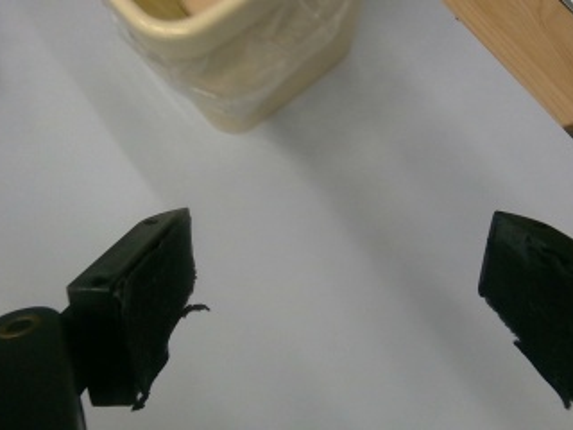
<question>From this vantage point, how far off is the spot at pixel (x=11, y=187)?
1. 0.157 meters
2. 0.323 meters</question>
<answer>2</answer>
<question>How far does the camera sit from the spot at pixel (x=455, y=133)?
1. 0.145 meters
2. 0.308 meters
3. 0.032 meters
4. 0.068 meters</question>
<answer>2</answer>
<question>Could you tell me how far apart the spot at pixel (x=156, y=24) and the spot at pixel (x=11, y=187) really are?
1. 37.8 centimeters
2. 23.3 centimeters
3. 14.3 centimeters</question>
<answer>2</answer>
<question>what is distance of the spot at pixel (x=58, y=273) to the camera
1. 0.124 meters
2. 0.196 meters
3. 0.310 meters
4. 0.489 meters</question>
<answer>3</answer>
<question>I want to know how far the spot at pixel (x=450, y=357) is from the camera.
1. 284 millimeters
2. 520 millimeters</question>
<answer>1</answer>
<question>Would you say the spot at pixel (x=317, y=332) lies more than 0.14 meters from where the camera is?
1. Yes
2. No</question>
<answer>1</answer>
